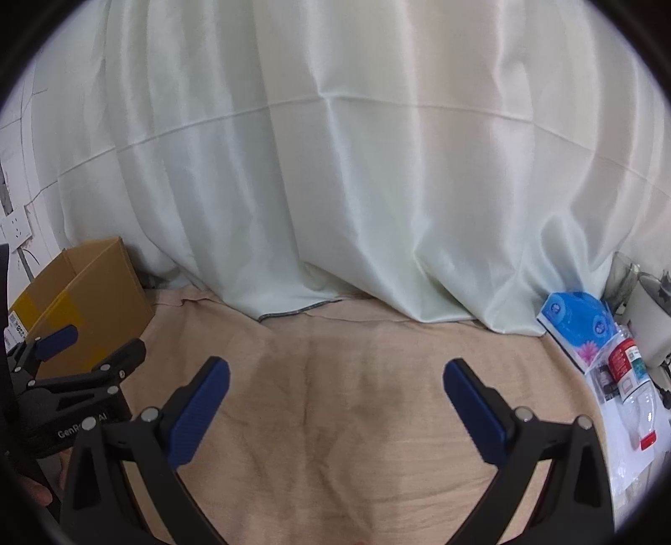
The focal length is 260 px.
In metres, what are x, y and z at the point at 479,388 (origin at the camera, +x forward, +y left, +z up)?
(0.080, -0.054, -0.039)

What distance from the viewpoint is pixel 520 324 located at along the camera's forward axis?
0.31 metres

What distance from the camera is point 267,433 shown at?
0.23 meters

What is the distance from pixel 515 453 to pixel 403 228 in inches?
10.72

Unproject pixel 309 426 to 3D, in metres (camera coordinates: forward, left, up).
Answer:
(0.239, 0.029, -0.147)

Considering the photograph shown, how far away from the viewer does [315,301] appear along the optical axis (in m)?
0.40

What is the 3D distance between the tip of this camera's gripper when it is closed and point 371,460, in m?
0.15

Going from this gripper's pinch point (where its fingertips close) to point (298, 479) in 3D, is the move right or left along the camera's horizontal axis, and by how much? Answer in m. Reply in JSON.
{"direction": "left", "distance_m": 0.038}

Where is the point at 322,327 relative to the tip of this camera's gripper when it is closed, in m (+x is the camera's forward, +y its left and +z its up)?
(0.228, 0.022, -0.023)

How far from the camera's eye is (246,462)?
0.663 feet

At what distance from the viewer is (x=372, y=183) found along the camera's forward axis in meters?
0.24

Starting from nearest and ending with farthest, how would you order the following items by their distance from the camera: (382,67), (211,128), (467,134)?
(382,67) → (467,134) → (211,128)

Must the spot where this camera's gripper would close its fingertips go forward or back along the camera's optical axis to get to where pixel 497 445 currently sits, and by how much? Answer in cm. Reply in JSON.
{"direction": "back", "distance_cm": 7.1}

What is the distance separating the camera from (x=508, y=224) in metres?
0.25

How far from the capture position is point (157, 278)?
0.45m

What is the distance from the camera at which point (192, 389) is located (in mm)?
80

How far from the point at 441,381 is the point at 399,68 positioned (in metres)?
0.35

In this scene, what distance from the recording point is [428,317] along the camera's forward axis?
1.110ft

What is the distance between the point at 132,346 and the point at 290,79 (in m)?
0.26

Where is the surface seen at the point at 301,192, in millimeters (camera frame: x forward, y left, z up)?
(270, 40, 103)

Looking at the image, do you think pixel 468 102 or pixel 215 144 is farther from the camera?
pixel 215 144

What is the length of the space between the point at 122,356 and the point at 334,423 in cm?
20.7

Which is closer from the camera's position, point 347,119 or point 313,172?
point 347,119

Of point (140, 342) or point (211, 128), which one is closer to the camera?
point (140, 342)

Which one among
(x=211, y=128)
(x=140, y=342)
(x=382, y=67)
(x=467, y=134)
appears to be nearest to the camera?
(x=140, y=342)

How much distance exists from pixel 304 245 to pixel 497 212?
24.3cm

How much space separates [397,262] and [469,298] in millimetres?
125
